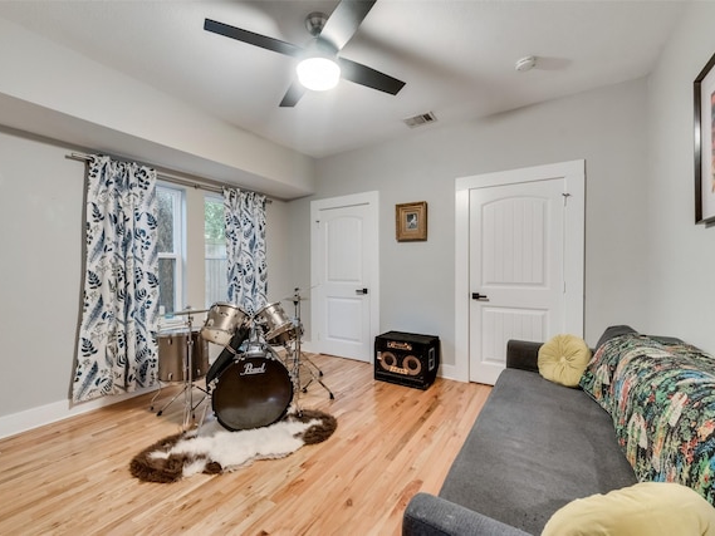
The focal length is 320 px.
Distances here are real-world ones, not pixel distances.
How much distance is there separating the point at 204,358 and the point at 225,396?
0.68 meters

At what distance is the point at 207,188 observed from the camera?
344cm

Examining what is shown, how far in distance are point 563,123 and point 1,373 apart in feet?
15.3

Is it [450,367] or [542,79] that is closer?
[542,79]

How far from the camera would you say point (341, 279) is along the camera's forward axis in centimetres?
406

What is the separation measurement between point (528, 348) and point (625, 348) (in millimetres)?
652

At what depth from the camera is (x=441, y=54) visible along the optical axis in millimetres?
2166

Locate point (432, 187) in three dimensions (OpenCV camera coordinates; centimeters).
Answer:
(78, -84, 340)

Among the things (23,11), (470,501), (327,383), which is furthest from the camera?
(327,383)

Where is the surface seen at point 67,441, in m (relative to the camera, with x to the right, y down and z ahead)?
(-1.96, 1.17, 2.08)

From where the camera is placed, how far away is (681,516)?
2.17 ft

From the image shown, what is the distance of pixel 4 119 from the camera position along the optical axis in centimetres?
204

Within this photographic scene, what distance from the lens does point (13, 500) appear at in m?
1.55

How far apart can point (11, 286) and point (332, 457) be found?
2.51 m

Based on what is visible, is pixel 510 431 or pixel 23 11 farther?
pixel 23 11

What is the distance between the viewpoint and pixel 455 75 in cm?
243

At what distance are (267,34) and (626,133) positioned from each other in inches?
107

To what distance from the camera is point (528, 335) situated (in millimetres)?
2964

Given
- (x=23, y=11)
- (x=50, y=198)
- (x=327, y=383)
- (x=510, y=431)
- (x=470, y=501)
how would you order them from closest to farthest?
(x=470, y=501), (x=510, y=431), (x=23, y=11), (x=50, y=198), (x=327, y=383)

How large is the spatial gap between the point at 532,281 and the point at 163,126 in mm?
3370

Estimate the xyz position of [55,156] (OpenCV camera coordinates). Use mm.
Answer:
(-2315, -856, 2362)

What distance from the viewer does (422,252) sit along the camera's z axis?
3462mm

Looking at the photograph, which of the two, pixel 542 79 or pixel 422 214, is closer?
pixel 542 79
